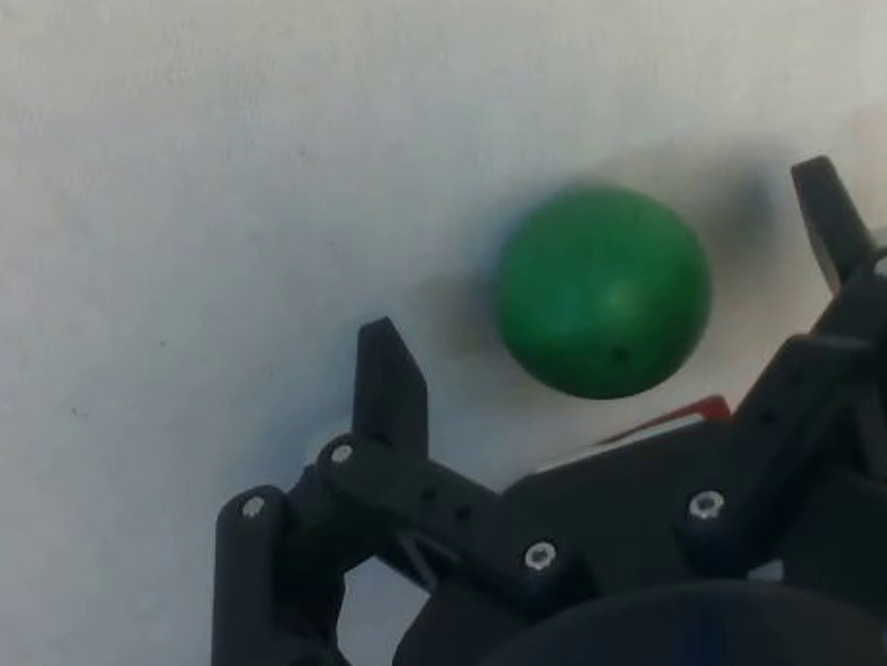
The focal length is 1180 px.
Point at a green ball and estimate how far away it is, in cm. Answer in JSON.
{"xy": [602, 274], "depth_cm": 22.2}
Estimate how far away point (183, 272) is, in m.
0.259
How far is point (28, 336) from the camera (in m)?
0.266
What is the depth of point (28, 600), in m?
0.316
